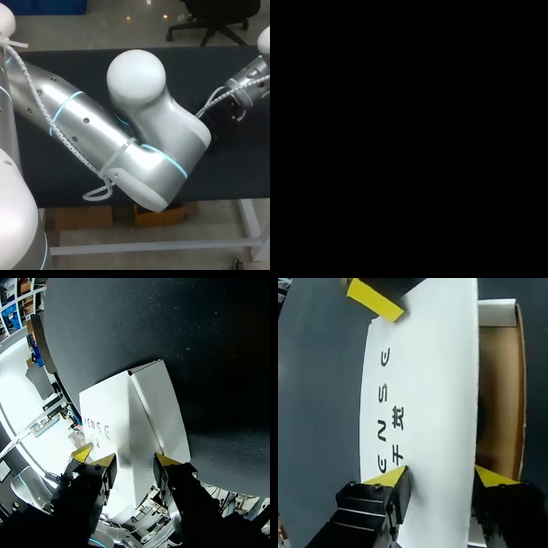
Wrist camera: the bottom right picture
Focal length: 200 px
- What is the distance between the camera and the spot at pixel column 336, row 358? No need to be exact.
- Around 28 centimeters.
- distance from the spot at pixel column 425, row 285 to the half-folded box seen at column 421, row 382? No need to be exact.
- Around 7 centimeters.
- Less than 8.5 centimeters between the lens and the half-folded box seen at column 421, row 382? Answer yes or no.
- No.
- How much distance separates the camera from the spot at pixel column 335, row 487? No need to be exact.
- Around 29 centimeters.
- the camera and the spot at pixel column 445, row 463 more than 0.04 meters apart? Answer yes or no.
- Yes.
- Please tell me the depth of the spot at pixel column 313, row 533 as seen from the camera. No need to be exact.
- Around 36 centimeters.
